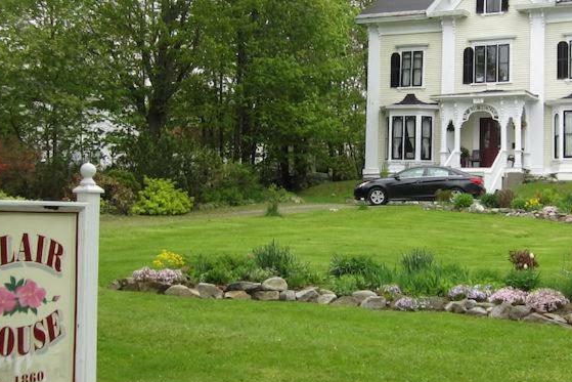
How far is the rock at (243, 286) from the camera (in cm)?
850.0
